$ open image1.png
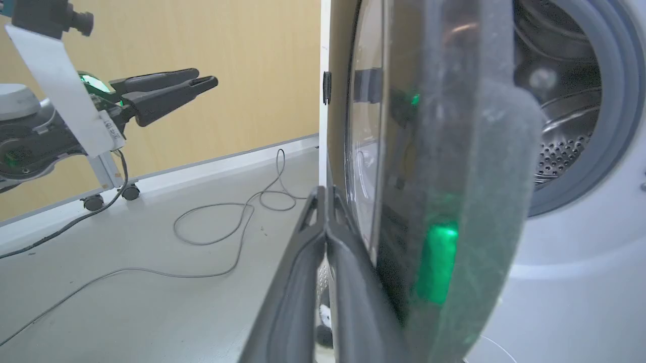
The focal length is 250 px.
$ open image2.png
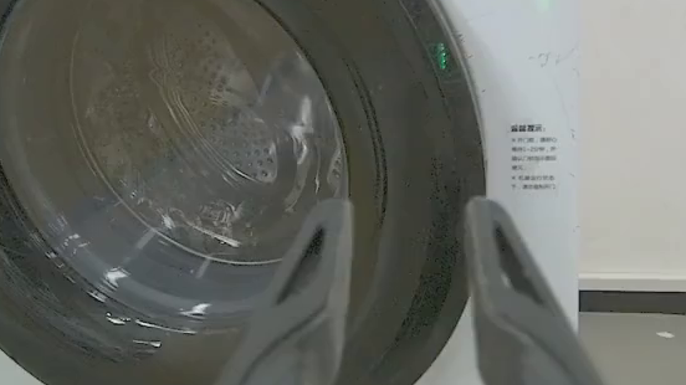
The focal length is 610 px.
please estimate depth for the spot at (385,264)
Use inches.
16.2in.
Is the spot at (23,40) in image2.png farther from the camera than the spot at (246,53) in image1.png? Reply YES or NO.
NO.
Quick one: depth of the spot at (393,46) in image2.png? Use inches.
13.9in.
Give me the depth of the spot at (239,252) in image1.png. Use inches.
28.9in.
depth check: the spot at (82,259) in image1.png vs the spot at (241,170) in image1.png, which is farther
The spot at (241,170) in image1.png.
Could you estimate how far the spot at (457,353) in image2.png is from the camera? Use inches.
18.6in.
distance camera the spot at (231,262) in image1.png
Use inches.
27.7in.
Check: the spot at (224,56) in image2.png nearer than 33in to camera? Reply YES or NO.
YES.
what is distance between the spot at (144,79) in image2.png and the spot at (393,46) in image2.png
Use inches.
9.5in.
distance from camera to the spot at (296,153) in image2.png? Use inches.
19.4in.
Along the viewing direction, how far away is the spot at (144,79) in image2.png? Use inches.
19.9in.
